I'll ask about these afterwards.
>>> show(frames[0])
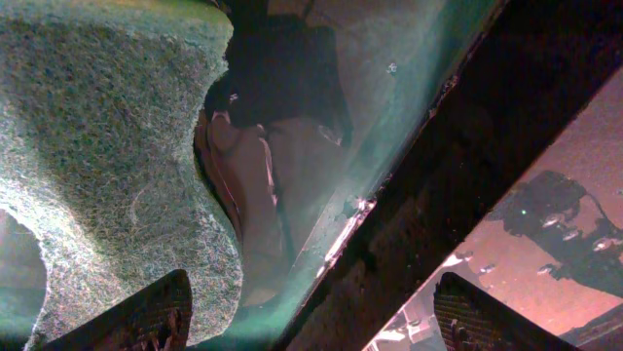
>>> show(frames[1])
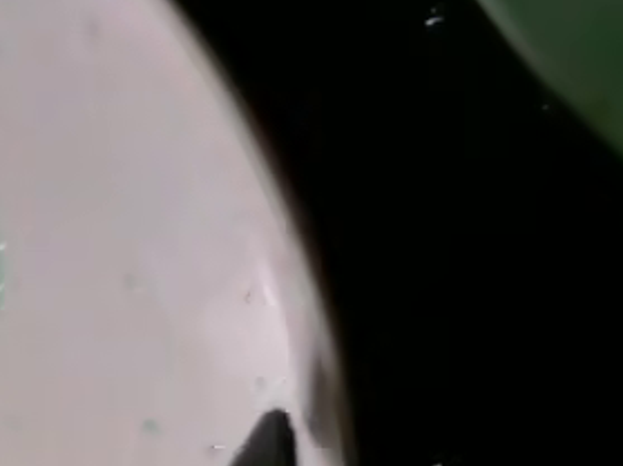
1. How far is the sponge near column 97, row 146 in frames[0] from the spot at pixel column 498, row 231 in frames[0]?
19.3 centimetres.
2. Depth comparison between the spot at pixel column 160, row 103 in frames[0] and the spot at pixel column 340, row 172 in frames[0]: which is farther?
The spot at pixel column 340, row 172 in frames[0].
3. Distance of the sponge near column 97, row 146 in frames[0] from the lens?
9.6 centimetres.
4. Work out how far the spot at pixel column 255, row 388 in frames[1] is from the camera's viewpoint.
10.3 centimetres.
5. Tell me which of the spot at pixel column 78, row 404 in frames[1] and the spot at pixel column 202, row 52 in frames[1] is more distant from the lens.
The spot at pixel column 78, row 404 in frames[1].
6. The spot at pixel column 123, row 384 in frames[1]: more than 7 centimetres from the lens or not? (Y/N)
Y.
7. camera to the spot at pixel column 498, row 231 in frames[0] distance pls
17.7 centimetres.
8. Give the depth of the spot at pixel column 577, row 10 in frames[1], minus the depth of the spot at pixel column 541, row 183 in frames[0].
-8.4 centimetres.
